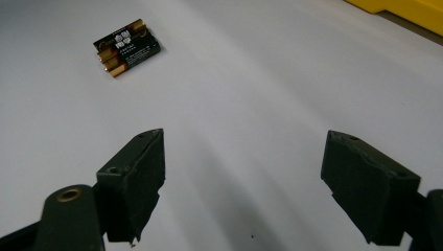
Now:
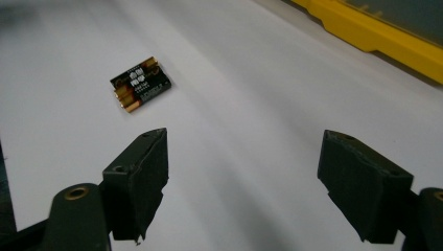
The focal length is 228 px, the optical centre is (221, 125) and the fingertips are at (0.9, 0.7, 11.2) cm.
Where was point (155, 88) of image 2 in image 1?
[142, 51]
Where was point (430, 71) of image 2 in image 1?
out of view
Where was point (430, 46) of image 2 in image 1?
out of view
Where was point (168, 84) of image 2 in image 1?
[157, 46]
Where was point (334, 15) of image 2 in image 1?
out of view
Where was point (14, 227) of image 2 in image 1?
out of view
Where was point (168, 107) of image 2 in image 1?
[156, 71]
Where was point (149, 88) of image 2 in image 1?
[136, 50]
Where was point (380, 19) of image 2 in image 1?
out of view
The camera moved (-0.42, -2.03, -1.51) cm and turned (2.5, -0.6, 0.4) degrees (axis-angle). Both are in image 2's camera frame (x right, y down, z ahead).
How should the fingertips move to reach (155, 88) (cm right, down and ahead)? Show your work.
Match in image 1: (142, 51)
Lens distortion: small
With the camera's turn undone = (142, 51) rotated by (-2.5, 0.6, -0.4) degrees = (145, 63)
Disparity in y = 63 - 88 = -25 px
Pixels from centre = 63 - 125 = -62 px
Depth = (focal length × move down - pixels from centre × move ahead) / disparity = (228 × (-2.03) - (-62) × (-1.51)) / (-25) = (-462.84 - 93.62) / (-25) = -556.46 / (-25) = 22.3 cm
Right of the camera = (x - centre x) × depth / focal length = (155 - 221) × 22.3 / 228 = -6.5 cm
Down from the camera = (y - centre y) × depth / focal length = (88 - 125) × 22.3 / 228 = -3.6 cm
Offset = (right, down, depth) - fingertips = (-6.5, -3.6, 22.3) - (0.9, 0.7, 11.2) = (-7.4, -4.3, 11.1) cm
Between the fingers? no
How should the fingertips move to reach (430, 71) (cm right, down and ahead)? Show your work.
Match in image 1: out of view, so can't triangulate
Estimated depth ≈ 18.2 cm
Right of the camera ≈ 16.9 cm
Down from the camera ≈ -4.3 cm
Offset = (right, down, depth) - fingertips = (16.9, -4.3, 18.2) - (0.9, 0.7, 11.2) = (16.0, -5.0, 7.0) cm
Between the fingers? no
